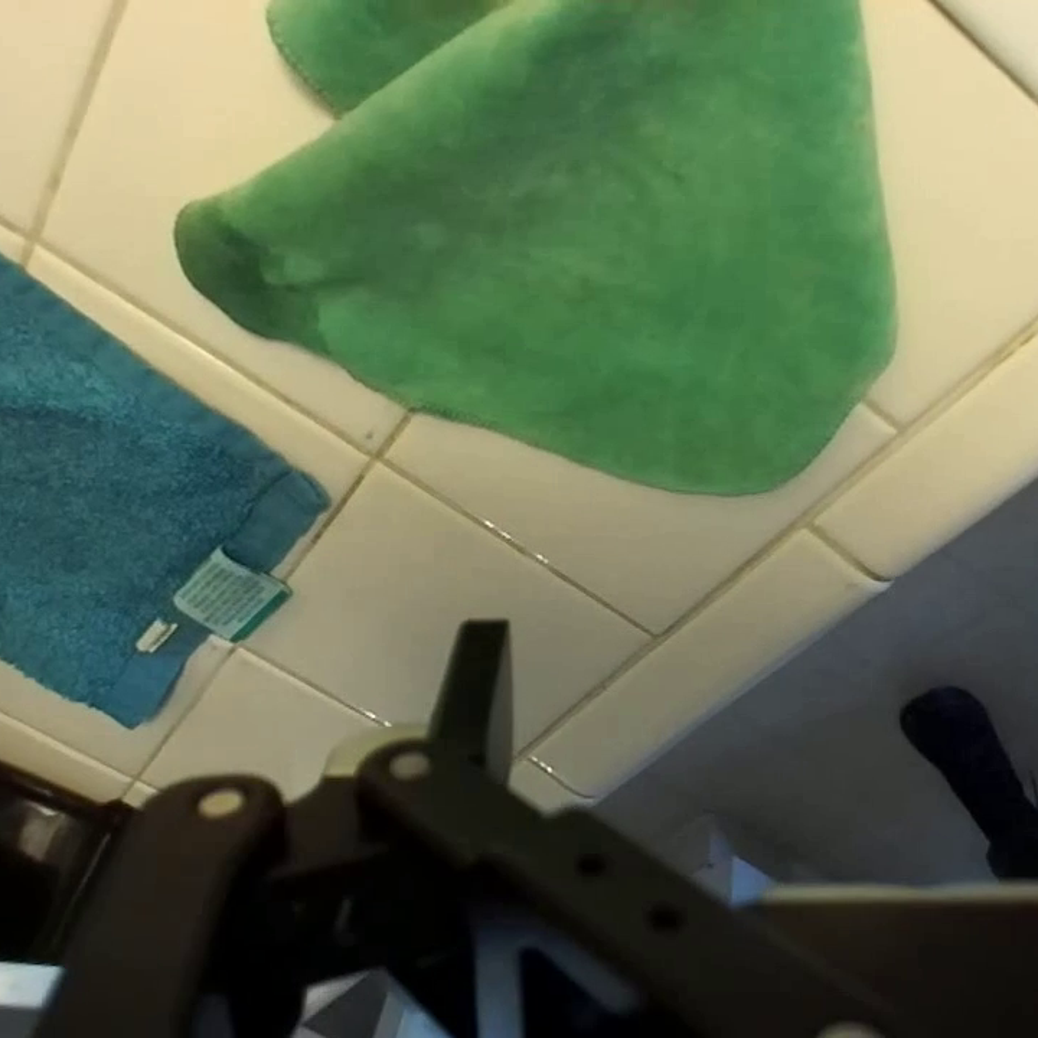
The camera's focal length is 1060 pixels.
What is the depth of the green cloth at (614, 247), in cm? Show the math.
Actual size ~ 18.4 cm
Opposite edges: (176, 247), (890, 247)
Size in the image = 890 - 176 = 714 px
Distance from the camera = focal length * actual size / size in the image = 1060 * 18.4 / 714 = 27.3 cm
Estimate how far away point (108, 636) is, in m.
0.389
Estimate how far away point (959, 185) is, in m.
0.256
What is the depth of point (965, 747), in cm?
151.0
